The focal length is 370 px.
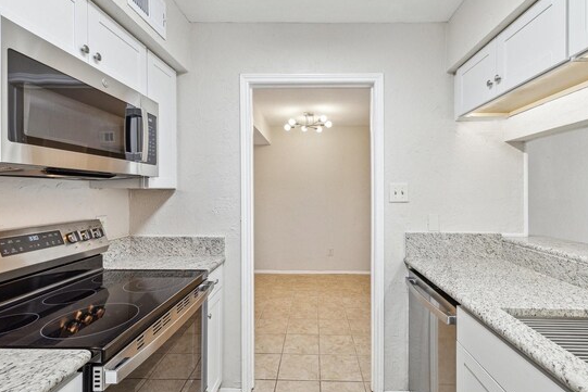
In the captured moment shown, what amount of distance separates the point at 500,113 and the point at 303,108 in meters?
2.86

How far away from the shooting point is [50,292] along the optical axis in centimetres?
152

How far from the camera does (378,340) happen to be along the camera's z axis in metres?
2.28

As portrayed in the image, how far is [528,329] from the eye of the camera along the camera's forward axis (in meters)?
1.03

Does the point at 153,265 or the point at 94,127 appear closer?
the point at 94,127

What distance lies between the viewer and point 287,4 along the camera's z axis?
2107mm

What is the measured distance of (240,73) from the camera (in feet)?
7.65

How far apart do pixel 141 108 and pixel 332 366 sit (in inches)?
83.3

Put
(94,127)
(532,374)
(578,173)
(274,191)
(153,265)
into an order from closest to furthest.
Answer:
(532,374) → (94,127) → (578,173) → (153,265) → (274,191)

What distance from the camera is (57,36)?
1295 mm

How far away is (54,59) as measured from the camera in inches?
46.0

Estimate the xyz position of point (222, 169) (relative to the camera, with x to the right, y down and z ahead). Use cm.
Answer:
(-44, -16, 235)

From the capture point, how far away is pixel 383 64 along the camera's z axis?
2.29 metres

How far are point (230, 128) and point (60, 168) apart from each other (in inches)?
47.6

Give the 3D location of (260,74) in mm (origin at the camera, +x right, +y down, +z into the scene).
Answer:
(-203, -744, 2314)

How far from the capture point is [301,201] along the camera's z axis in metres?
5.85

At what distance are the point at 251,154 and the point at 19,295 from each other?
1.40 metres

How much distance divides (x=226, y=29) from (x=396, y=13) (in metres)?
1.02

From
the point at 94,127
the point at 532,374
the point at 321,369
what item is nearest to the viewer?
the point at 532,374

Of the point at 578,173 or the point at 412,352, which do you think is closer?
the point at 578,173

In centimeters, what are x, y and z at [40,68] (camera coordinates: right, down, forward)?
(-73, -37, 111)

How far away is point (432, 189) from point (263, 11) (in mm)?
1449

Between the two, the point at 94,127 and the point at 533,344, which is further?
the point at 94,127
